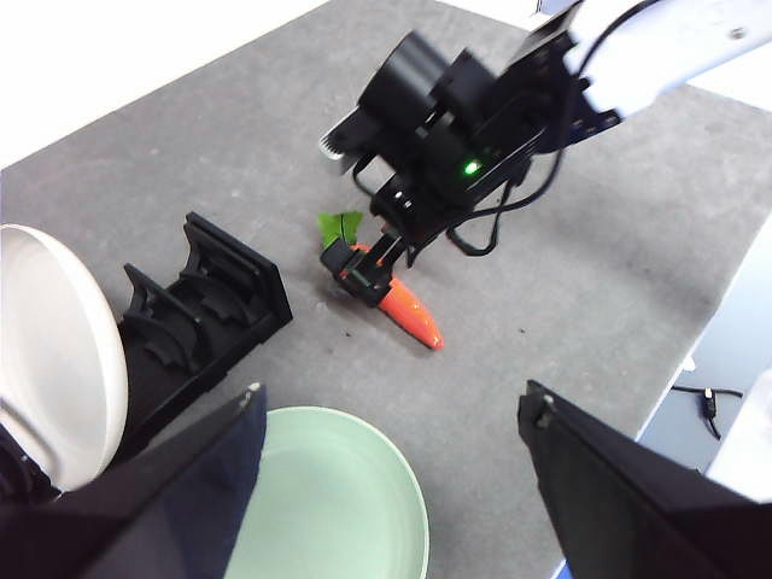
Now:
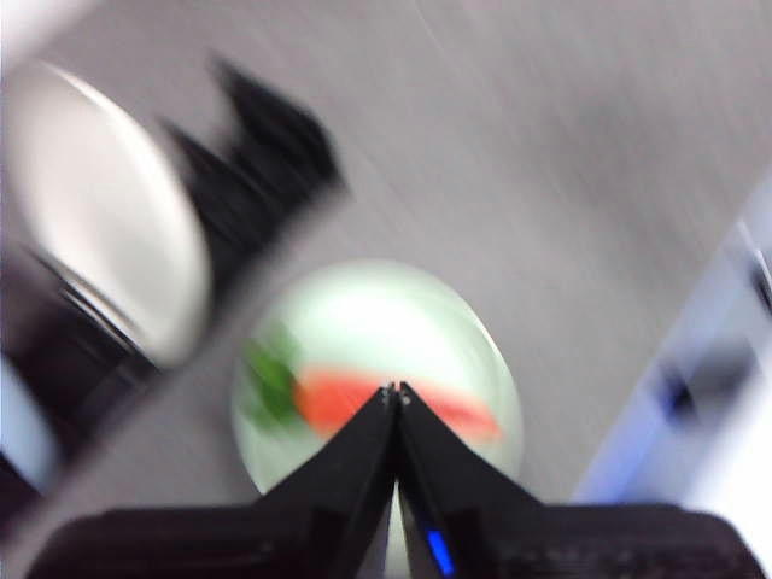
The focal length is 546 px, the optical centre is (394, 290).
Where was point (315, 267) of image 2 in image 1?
hidden
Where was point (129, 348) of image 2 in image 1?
[47, 481]
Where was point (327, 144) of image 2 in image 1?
[276, 280]
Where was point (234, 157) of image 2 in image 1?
[185, 286]
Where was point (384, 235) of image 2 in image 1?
[325, 369]
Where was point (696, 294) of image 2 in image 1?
hidden
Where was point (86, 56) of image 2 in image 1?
[56, 181]
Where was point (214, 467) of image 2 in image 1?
out of view
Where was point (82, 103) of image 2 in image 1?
[35, 238]
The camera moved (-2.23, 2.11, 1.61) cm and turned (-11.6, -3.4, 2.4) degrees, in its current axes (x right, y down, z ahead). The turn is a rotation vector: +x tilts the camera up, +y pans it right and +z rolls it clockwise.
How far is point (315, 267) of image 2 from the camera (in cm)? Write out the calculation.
Match in image 1: hidden, so can't triangulate
Depth by eye ≈ 48.2 cm
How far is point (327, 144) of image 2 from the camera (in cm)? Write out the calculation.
Match in image 1: (276, 280)
Lens distortion: small
With the camera's turn undone = (276, 280) rotated by (11.6, 3.4, -2.4) degrees = (305, 173)
Shift in y = 173 - 144 = 29 px
Pixels from centre = 173 - 290 = -117 px
Depth = (focal length * move down - pixels from centre * move ahead) / shift = (546 * 2.11 - (-117) * 1.61) / 29 = (1152.06 - (-188.37)) / 29 = 1340.43 / 29 = 46.2 cm
